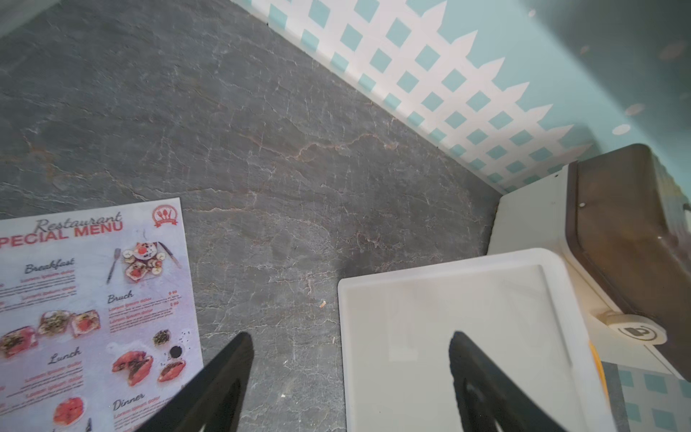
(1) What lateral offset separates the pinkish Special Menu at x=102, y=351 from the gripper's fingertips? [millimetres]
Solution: It's 202 millimetres left.
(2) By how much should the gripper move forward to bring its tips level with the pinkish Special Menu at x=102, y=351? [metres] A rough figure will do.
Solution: I'd say 0.06 metres.
